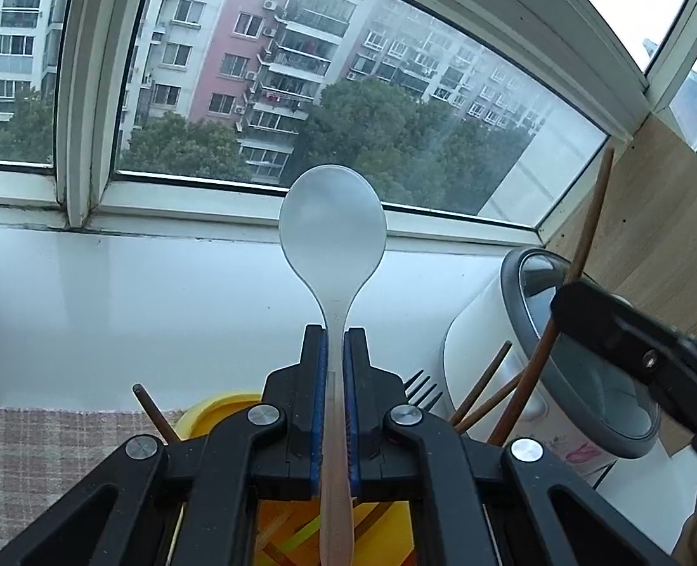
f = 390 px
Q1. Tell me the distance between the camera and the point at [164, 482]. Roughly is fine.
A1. 6 cm

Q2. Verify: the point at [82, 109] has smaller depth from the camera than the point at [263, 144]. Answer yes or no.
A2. Yes

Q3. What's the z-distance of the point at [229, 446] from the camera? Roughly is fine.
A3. 7 cm

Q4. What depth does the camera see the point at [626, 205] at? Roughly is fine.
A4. 61 cm

